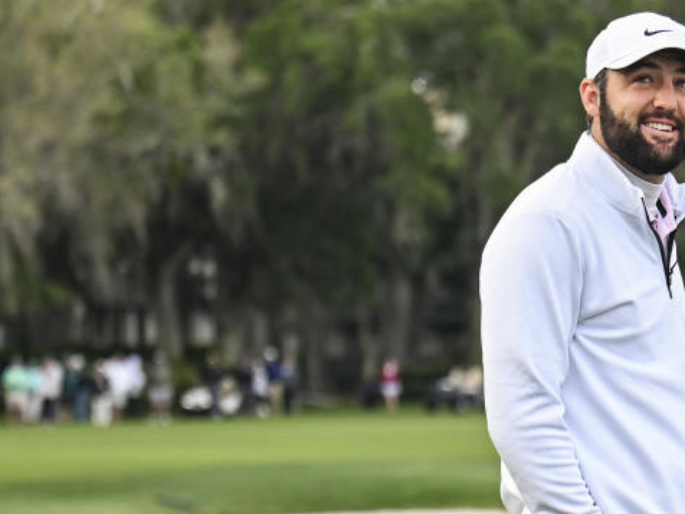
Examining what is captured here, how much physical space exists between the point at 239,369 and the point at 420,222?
702cm

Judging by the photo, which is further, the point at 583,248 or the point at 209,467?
the point at 209,467

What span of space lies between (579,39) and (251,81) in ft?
38.0

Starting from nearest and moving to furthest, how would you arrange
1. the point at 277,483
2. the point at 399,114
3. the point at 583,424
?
the point at 583,424, the point at 277,483, the point at 399,114

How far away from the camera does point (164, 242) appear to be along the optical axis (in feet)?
205

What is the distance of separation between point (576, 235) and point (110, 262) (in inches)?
2253

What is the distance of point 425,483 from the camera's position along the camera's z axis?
2804 centimetres

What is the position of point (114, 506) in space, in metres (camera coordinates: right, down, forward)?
(-2.53, 2.76, 24.70)

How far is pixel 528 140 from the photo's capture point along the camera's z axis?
66087 mm

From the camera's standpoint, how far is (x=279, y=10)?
2494 inches

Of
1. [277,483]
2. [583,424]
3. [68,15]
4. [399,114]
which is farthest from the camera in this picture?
[399,114]

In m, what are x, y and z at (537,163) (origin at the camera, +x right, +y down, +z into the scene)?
(5.91, -2.84, 68.03)

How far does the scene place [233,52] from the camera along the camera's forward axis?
57.9 meters

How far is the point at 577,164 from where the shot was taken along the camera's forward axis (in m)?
4.44

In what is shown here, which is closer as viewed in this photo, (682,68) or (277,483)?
(682,68)

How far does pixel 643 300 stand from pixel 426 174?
187 ft

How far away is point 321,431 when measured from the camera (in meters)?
45.0

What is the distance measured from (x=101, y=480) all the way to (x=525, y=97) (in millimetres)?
37690

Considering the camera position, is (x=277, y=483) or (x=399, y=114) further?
(x=399, y=114)

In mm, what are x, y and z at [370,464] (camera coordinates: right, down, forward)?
(381, 2812, 30334)

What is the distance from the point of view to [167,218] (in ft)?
202

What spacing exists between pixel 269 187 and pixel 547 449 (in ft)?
199

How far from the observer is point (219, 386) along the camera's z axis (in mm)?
55289
